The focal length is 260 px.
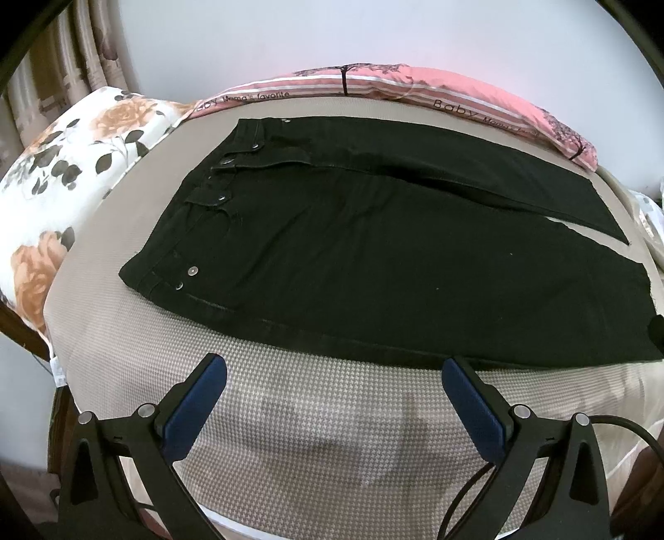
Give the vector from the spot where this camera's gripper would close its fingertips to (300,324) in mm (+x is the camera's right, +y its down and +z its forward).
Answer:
(-23, -4, 48)

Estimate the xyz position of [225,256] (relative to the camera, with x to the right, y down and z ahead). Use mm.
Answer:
(-95, -21, 211)

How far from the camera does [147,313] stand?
19.0 centimetres

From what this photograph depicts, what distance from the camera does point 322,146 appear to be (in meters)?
0.274

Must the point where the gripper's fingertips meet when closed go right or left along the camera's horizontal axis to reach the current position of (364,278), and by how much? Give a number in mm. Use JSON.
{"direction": "right", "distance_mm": 24}

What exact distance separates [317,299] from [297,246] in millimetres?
54

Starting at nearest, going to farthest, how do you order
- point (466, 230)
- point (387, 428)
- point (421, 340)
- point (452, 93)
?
1. point (387, 428)
2. point (421, 340)
3. point (466, 230)
4. point (452, 93)

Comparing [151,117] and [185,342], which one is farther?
[151,117]

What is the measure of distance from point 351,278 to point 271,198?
0.404 feet

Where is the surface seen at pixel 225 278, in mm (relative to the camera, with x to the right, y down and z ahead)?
(-89, -2, 198)

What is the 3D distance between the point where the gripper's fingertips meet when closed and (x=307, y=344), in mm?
46

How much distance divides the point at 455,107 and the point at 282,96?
0.373m

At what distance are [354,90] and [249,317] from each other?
496 mm

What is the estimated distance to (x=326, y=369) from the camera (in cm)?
16.5

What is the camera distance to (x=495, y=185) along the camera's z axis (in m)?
0.271

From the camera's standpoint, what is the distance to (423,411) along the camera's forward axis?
0.480ft

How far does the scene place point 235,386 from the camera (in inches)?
6.22

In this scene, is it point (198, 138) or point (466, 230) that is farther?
point (198, 138)

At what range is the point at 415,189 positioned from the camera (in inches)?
9.95

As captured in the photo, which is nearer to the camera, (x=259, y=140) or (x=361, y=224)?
(x=361, y=224)

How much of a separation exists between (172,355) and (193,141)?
418 millimetres

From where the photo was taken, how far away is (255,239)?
22.0cm

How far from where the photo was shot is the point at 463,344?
0.167 m

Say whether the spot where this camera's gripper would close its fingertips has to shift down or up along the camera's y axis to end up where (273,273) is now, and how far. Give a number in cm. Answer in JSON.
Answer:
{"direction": "up", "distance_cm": 4.1}

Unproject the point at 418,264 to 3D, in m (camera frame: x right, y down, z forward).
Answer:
(0.071, -0.013, 0.205)

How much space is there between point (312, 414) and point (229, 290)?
0.371ft

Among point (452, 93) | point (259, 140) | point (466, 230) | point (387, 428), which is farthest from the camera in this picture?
point (452, 93)
